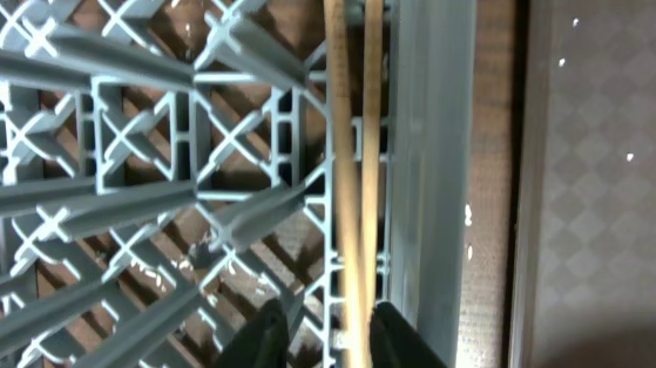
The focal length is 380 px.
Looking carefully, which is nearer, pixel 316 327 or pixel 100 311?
pixel 316 327

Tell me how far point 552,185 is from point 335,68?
0.112m

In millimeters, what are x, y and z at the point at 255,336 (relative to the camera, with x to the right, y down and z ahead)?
(-14, 29, 72)

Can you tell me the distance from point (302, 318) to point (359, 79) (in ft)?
0.388

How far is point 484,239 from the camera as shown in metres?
0.179

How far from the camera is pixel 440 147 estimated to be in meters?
0.085

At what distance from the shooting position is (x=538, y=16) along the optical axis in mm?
166

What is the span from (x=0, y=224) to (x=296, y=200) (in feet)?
0.532

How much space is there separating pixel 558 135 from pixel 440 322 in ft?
0.408

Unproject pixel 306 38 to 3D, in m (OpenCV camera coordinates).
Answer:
(-0.010, -0.068, 0.176)

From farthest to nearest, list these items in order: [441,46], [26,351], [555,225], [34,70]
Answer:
[26,351], [555,225], [34,70], [441,46]

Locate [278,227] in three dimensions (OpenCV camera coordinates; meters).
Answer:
(-0.025, 0.022, 0.191)

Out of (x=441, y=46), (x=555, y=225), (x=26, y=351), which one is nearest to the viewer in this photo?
(x=441, y=46)

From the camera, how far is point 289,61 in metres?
0.161

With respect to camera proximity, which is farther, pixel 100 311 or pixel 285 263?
pixel 100 311

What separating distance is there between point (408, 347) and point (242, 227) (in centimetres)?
5.9

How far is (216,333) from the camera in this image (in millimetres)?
183

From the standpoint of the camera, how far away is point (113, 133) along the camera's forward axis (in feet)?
0.621

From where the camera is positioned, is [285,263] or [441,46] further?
[285,263]

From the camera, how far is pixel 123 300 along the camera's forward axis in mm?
203

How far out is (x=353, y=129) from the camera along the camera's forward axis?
171 mm

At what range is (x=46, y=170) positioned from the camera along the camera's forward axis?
0.667 feet

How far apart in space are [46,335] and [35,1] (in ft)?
0.538
